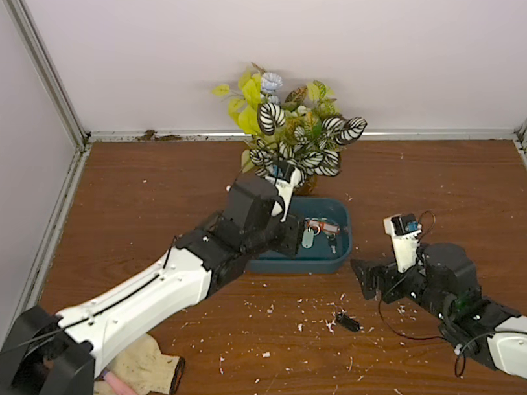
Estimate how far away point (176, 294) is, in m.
0.55
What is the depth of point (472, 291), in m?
0.66
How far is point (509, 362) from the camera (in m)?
0.59
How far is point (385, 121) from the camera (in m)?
1.24
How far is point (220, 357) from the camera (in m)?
0.88
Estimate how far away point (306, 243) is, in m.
1.03
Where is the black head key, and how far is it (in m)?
(345, 320), 0.909 m
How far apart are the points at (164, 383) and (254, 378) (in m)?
0.16
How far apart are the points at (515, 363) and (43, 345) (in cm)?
54.5
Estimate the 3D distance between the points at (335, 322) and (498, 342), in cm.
36.8
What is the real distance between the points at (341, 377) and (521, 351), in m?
0.37
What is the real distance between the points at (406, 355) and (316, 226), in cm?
32.0
